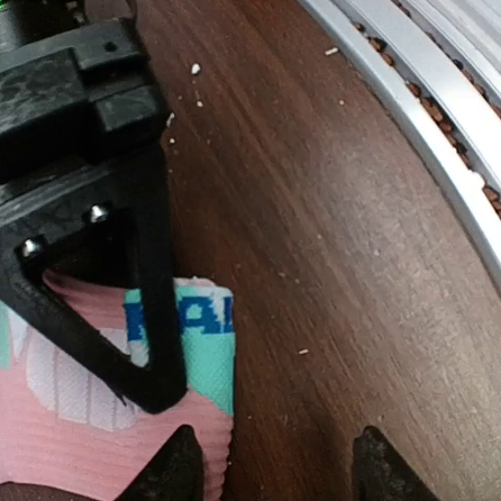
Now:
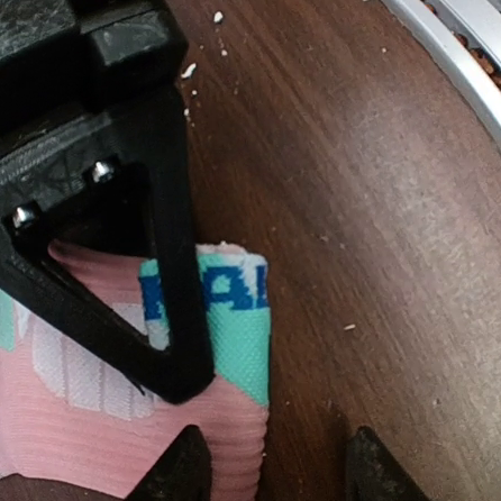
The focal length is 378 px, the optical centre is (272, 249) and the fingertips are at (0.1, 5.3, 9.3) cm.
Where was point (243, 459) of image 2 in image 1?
[211, 463]
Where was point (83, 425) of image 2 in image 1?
[71, 435]
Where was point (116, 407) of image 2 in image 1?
[100, 419]
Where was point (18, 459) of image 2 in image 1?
[10, 468]
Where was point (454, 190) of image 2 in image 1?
[398, 230]
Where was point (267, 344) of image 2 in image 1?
[233, 364]
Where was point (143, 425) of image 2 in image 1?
[124, 435]
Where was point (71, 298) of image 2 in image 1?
[67, 318]
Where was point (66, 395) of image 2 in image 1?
[56, 409]
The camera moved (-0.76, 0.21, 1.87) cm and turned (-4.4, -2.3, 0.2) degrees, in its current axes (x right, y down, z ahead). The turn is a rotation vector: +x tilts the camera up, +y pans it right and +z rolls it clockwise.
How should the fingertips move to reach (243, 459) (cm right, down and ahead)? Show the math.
Same point in image 1: (211, 463)
Lens distortion: too large to triangulate
Estimated depth: about 10.2 cm
Right of the camera: about -0.9 cm
Down from the camera: about 6.4 cm
From the fingertips = (right, down, depth) - fingertips = (-0.9, 6.4, 10.2) - (0.1, 5.3, 9.3) = (-1.0, 1.1, 0.9) cm
Between the fingers? maybe
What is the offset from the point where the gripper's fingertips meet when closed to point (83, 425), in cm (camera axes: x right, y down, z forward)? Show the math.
Same point in image 1: (71, 435)
Lens distortion: too large to triangulate
Estimated depth: about 11.0 cm
Right of the camera: about -6.5 cm
Down from the camera: about 6.1 cm
From the fingertips = (right, down, depth) - fingertips = (-6.5, 6.1, 11.0) - (0.1, 5.3, 9.3) = (-6.6, 0.8, 1.7) cm
Between the fingers? no
